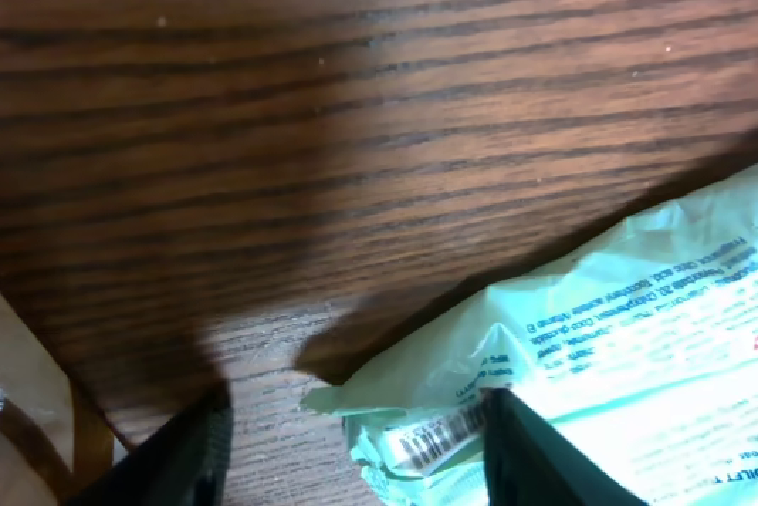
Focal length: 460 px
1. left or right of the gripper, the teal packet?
Right
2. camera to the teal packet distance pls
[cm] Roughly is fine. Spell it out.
Nine centimetres
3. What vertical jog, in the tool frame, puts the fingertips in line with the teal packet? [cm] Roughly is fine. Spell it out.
Two centimetres up
